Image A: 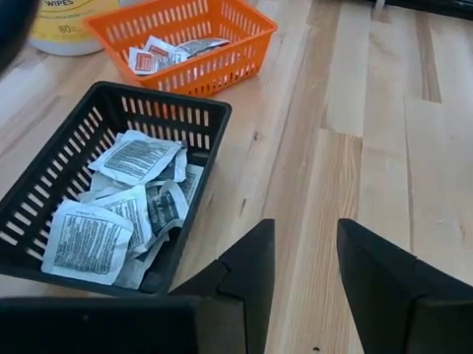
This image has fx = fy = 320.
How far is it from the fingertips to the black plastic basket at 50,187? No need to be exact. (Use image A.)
Approximately 20 centimeters
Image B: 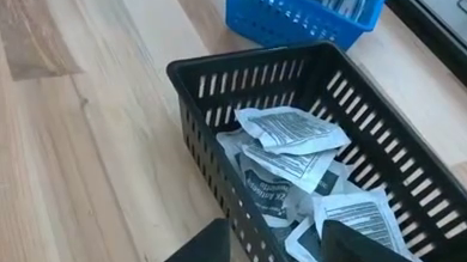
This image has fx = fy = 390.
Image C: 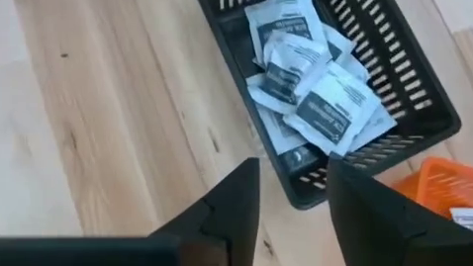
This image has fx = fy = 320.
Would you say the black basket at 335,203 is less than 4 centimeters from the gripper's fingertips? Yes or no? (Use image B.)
No
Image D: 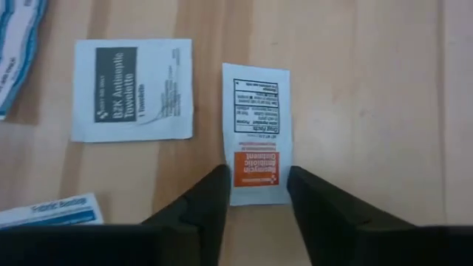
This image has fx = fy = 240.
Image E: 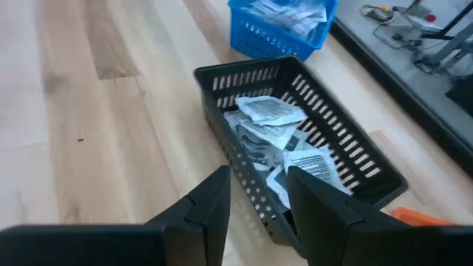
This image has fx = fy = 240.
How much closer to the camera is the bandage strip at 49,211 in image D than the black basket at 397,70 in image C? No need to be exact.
13 centimeters
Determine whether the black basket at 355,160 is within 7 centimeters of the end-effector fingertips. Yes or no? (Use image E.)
No
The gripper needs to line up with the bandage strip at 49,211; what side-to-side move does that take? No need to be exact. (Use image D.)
Left: 7 centimeters
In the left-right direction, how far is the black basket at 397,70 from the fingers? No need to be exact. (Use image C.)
Right: 8 centimeters
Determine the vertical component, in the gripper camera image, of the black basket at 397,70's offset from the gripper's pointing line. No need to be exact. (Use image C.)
Up: 1 centimeter
